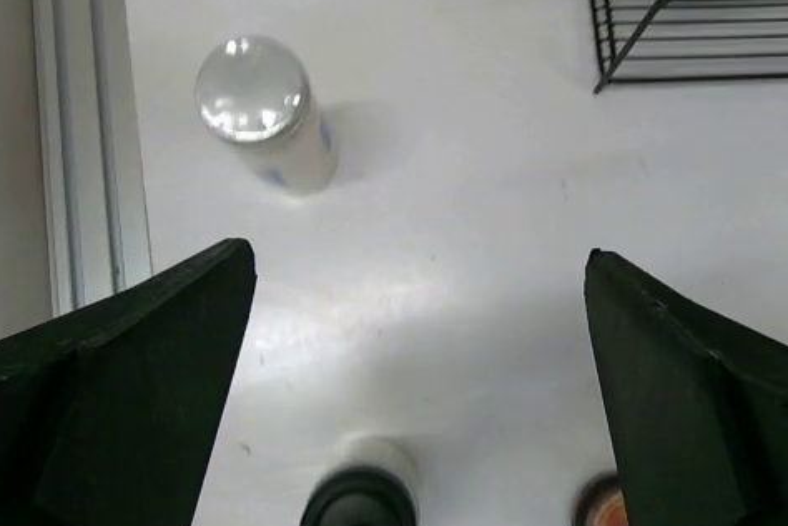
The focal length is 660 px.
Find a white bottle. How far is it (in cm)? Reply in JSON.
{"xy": [359, 511], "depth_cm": 33.3}
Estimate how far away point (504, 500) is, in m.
0.439
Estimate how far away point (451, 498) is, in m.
0.438
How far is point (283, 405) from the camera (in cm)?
44.7
